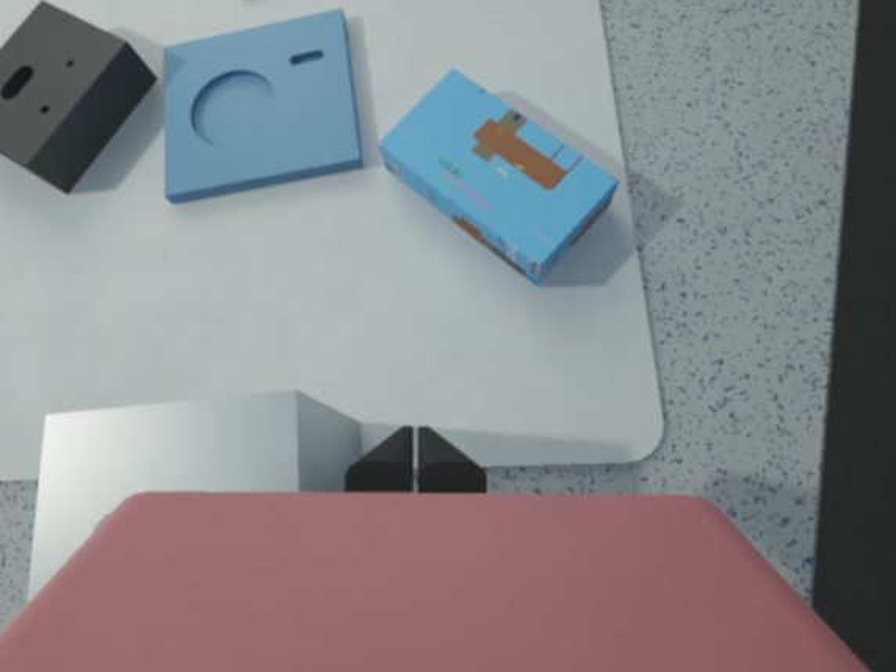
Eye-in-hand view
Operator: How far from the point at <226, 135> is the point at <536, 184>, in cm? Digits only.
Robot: 16.0
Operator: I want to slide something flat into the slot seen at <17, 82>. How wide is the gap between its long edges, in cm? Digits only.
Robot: 1.1
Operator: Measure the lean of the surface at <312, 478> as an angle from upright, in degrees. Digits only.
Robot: 0
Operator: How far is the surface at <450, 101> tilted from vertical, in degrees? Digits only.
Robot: 90
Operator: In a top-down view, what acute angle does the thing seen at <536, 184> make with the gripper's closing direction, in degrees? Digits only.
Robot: 43
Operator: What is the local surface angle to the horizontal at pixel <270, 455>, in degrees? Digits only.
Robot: 0
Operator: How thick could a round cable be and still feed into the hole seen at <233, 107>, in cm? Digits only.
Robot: 4.6
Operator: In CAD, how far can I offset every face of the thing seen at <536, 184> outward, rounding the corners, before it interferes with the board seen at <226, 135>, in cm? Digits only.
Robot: 1.1
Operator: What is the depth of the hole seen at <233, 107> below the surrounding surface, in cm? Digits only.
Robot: 0.4
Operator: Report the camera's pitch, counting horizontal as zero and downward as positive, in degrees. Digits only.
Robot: 76
